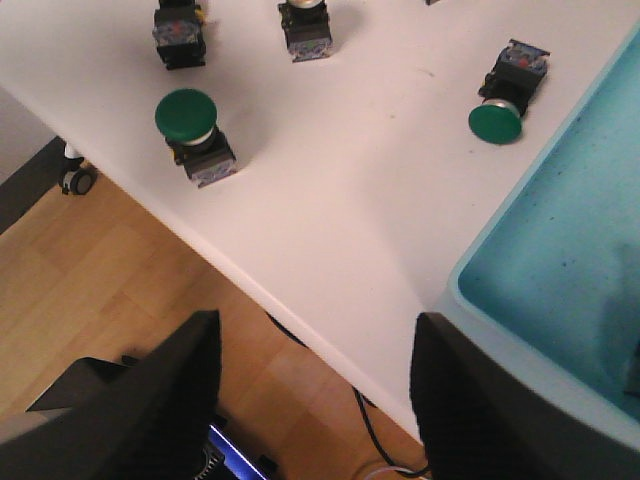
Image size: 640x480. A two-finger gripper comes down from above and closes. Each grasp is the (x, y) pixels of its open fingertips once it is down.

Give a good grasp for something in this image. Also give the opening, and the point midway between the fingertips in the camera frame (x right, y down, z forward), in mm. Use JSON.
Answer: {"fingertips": [[467, 82], [541, 111]], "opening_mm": 60, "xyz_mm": [146, -103, 387]}

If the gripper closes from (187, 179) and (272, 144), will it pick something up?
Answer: No

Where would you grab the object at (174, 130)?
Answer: [[153, 156], [237, 121]]

